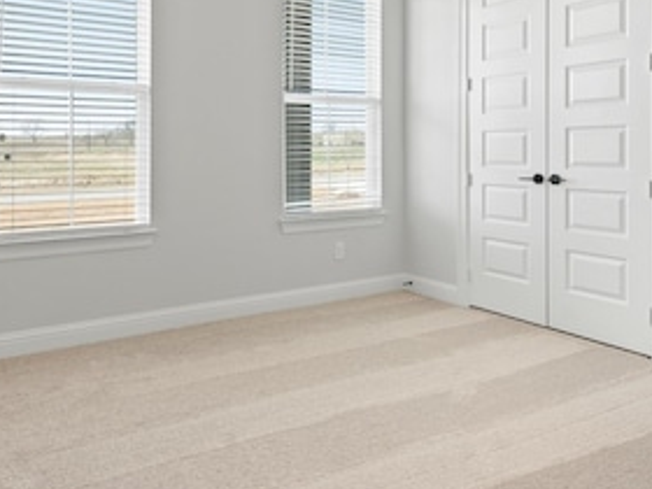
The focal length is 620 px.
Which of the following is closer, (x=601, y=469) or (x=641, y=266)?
(x=601, y=469)

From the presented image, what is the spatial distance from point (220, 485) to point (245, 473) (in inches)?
4.1

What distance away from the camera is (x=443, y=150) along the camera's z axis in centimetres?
444

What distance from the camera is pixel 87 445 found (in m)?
2.35

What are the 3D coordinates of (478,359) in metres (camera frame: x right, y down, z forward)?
(0.77, 0.56, 3.35)

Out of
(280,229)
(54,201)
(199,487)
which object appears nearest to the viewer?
(199,487)

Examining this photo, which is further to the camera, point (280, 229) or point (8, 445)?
point (280, 229)

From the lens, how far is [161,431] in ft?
8.11

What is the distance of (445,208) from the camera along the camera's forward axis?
450 centimetres

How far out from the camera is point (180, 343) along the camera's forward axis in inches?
139

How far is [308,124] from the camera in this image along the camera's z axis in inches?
168

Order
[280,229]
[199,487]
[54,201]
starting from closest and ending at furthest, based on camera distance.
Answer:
[199,487], [54,201], [280,229]

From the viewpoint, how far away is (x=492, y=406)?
9.06 feet

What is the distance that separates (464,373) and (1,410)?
208 centimetres

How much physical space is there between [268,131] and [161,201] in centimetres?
86

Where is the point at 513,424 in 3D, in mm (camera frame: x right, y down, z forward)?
(721, 680, 2580)

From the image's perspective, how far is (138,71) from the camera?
3.46 meters

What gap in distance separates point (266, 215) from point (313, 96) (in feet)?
2.96

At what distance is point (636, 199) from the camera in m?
3.35

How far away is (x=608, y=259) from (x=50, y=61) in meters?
3.24

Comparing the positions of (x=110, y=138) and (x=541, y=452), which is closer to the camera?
(x=541, y=452)

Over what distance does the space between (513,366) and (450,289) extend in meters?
1.30

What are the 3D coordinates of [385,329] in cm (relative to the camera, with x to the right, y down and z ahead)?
(34, 48, 384)
